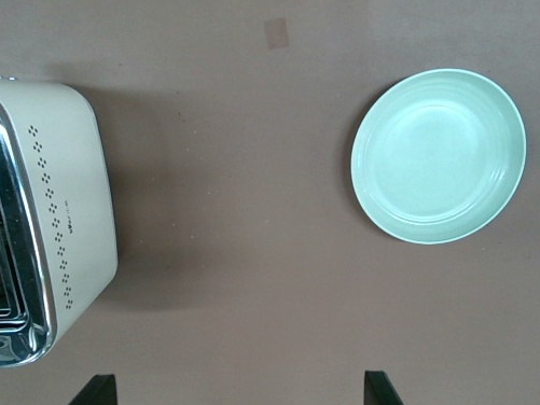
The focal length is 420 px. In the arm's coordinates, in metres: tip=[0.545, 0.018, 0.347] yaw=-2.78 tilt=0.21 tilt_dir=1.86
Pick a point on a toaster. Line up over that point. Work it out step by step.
Toaster: at (63, 209)
Where the gripper would land: (264, 190)
Error right in the picture ~ -0.178 m
Error up in the picture ~ 0.015 m (measured parallel to the ground, though from here the point appears below the landing spot)
Picture right, in the arm's axes = (cos(yaw), sin(yaw)) = (cos(-2.78), sin(-2.78)) = (-0.935, -0.354)
Picture up, in the arm's axes = (-sin(yaw), cos(yaw)) = (0.354, -0.935)
Move = error right * picture right + error up * picture up = -0.178 * (-0.935, -0.354) + 0.015 * (0.354, -0.935) = (0.172, 0.049) m
Goal = tip + move = (0.545, 0.018) + (0.172, 0.049) = (0.717, 0.067) m
Distance to move = sqrt(0.172**2 + 0.049**2) = 0.179 m
Lined up already (within 0.02 m)? 0.179 >= 0.02, so no
